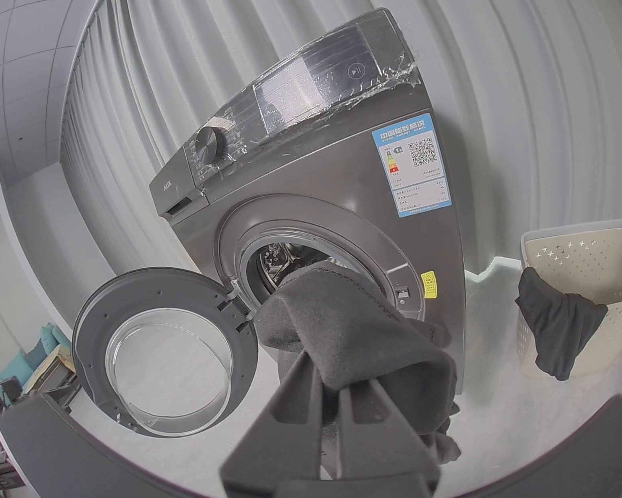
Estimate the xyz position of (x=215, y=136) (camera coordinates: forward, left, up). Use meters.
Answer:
(0.268, 0.143, 0.163)

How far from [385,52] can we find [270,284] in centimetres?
53.8

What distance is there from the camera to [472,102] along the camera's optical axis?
0.48 meters

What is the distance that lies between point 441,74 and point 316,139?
60.9 centimetres

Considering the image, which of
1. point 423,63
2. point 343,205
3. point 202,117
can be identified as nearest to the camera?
point 343,205

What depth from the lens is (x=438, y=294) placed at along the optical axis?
0.953 ft

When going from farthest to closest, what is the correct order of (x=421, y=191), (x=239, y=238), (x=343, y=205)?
1. (x=239, y=238)
2. (x=343, y=205)
3. (x=421, y=191)

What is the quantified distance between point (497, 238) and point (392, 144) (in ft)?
2.90

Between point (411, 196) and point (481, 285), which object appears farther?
point (481, 285)

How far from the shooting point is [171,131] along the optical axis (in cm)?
90.7

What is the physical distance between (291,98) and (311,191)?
0.12 metres

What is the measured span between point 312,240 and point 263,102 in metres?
0.21

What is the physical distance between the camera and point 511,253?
687mm

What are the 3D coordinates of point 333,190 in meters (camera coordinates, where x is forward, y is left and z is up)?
(0.266, -0.029, 0.077)

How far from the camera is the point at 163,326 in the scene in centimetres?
40.0

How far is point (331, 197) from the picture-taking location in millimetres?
273

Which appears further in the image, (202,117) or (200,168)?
(202,117)

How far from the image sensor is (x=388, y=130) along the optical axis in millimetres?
197

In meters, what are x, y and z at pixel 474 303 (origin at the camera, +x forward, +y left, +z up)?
(0.678, -0.640, -0.230)

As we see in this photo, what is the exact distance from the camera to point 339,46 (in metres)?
0.16

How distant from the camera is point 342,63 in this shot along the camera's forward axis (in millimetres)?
171

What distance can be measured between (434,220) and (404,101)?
0.14 metres
